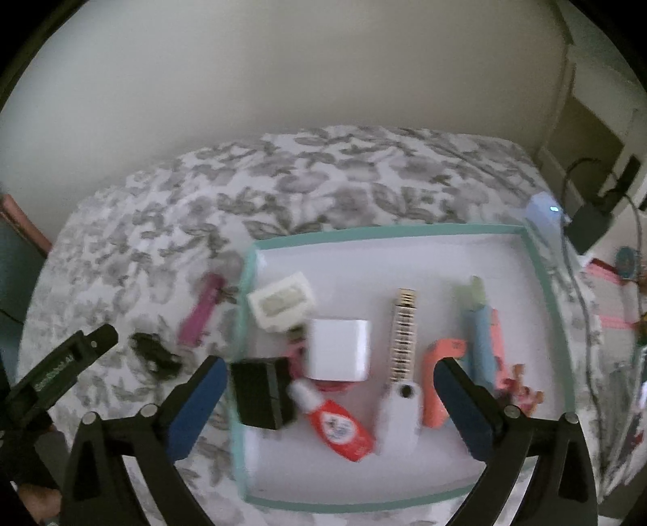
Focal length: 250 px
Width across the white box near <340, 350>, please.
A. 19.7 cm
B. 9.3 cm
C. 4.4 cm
C
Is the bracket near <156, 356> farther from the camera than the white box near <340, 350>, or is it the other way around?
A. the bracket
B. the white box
A
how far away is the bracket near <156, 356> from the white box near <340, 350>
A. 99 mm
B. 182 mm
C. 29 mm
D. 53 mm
B
